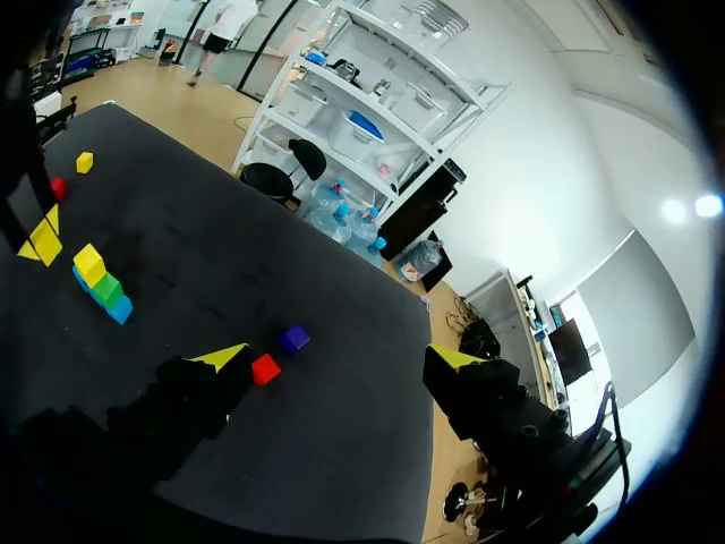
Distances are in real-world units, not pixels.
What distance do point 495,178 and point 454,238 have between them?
0.739 m

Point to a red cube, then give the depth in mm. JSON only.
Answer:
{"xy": [266, 367], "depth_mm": 271}

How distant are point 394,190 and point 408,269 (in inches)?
28.24

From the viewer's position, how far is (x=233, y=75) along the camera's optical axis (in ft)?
7.770

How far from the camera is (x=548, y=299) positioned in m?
2.261

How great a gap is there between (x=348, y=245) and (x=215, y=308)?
41.91 inches

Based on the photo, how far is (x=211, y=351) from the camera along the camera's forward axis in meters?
0.263

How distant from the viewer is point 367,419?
334mm

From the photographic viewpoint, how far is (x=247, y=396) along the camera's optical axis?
0.846 ft

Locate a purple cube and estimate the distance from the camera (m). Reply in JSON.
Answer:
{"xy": [296, 338], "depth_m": 0.323}

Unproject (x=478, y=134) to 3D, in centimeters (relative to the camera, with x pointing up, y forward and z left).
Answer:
(109.7, 158.3, -112.0)

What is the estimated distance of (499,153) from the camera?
1616 millimetres

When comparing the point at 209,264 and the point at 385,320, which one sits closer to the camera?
the point at 209,264

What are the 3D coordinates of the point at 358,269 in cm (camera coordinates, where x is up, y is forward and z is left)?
(-1.2, 55.3, -2.8)

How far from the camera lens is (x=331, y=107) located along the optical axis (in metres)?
1.526

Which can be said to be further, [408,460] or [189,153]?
[189,153]

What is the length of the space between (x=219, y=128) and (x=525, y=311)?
3.366m

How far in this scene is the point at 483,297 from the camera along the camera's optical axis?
254.5 centimetres

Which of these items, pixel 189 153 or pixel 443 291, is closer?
pixel 189 153
